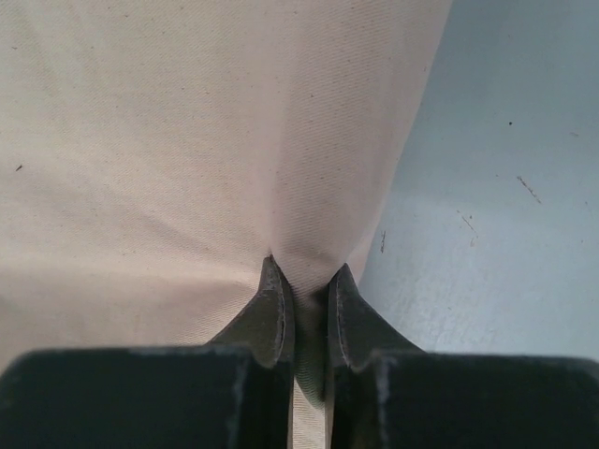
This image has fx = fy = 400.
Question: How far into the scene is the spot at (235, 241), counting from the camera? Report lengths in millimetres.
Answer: 163

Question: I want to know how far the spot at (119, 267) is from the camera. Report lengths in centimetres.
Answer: 17.8

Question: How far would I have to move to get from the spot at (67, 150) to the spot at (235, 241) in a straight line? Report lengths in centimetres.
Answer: 8.0

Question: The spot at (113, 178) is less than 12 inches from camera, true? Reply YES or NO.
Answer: YES

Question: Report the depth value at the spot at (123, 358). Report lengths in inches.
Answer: 1.3

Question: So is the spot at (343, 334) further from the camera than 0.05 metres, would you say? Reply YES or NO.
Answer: YES

